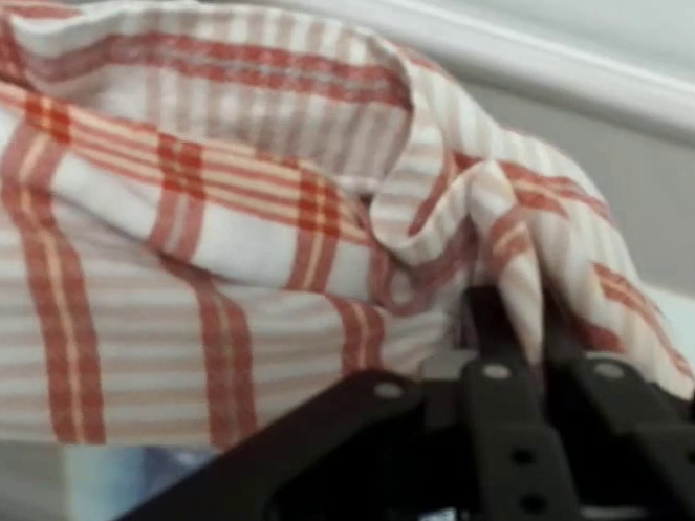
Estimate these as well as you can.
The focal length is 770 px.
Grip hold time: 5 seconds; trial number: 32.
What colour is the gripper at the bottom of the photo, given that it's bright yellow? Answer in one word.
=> Black
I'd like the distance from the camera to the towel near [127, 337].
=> about 167 millimetres
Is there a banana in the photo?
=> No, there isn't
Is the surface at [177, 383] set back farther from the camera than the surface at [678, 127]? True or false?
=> false
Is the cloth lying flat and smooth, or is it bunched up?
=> Bunched up
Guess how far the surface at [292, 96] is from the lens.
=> about 178 millimetres
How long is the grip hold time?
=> The grip hold time is 5 seconds.
